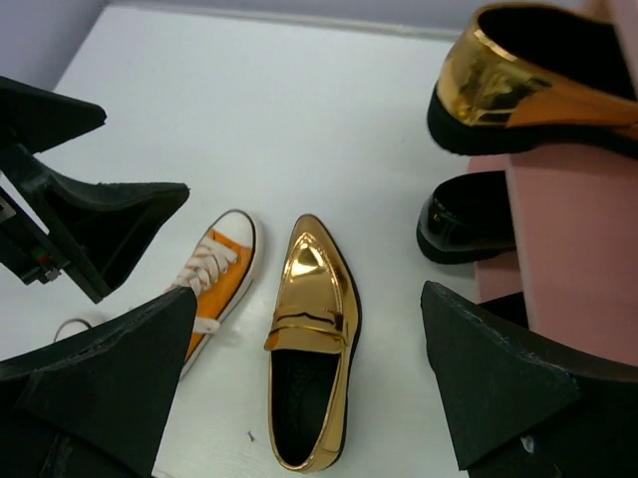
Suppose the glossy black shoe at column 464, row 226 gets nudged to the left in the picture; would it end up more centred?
yes
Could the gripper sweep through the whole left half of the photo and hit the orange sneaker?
yes
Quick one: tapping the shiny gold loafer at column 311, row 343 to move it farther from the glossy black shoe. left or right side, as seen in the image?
right
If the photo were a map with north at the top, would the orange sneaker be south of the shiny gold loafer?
no
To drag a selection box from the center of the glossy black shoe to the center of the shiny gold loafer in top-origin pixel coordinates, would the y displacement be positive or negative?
positive
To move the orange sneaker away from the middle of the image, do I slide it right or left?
left
